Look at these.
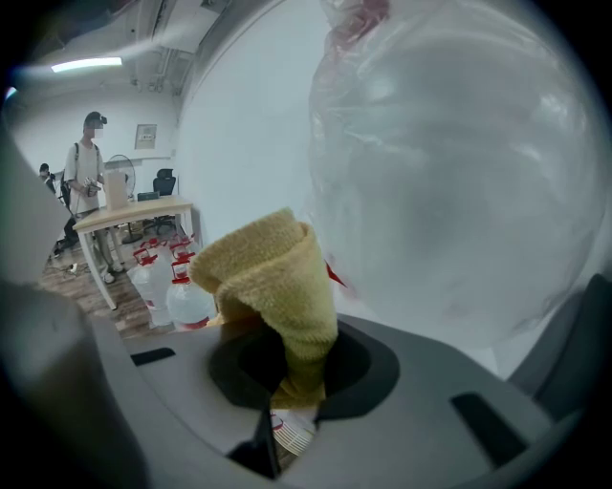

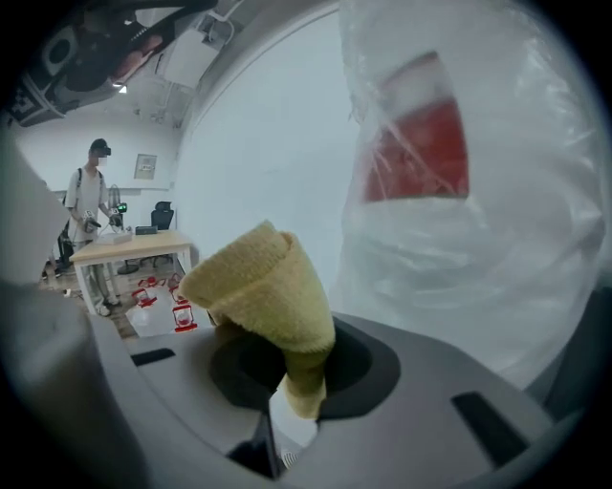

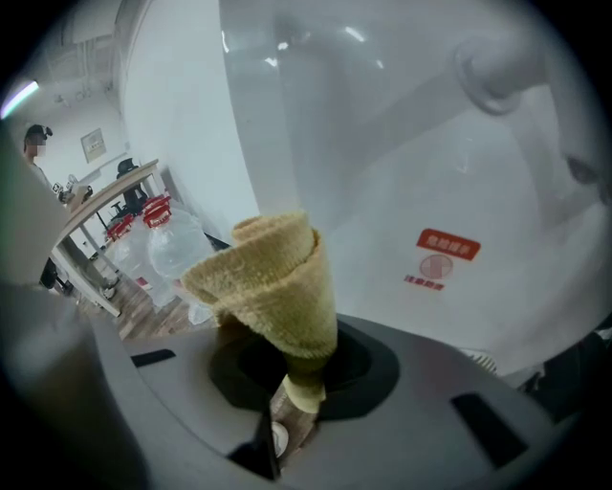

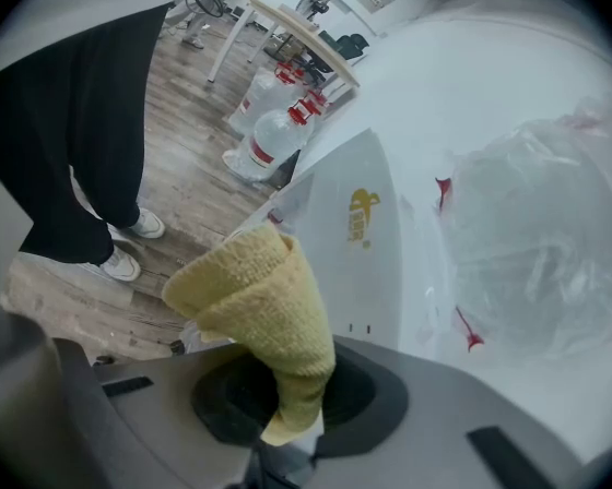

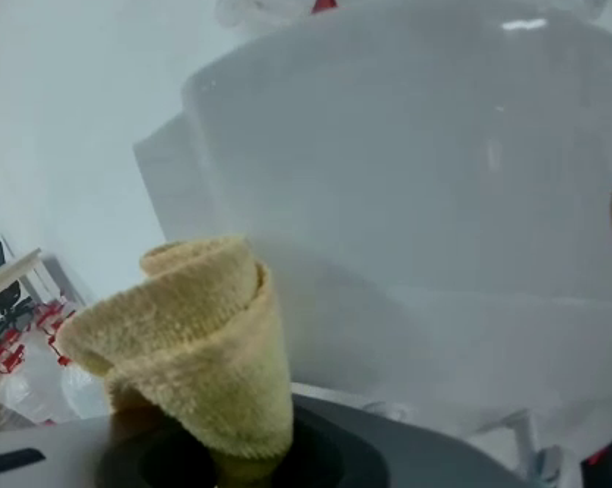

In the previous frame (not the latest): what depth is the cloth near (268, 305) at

approximately 60 millimetres

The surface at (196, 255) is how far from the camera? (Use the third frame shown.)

approximately 509 millimetres

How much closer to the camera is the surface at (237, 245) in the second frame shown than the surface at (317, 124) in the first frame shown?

225 millimetres

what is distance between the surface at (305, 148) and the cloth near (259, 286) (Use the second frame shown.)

approximately 413 millimetres

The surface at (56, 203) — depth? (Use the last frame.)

approximately 480 millimetres

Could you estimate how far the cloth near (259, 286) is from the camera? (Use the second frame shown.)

approximately 62 millimetres

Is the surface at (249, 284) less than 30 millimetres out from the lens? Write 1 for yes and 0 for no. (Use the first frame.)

0

